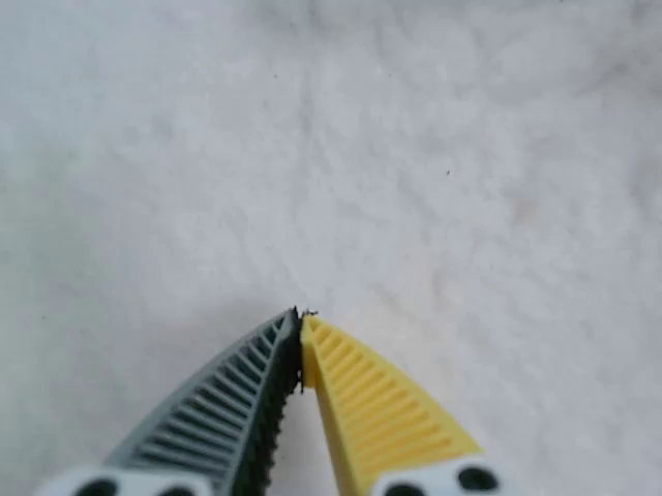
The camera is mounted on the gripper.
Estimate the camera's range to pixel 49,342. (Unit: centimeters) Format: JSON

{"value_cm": 15.6}

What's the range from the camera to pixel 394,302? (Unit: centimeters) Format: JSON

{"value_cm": 15.1}

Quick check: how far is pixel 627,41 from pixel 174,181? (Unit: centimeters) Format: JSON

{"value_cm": 15.3}

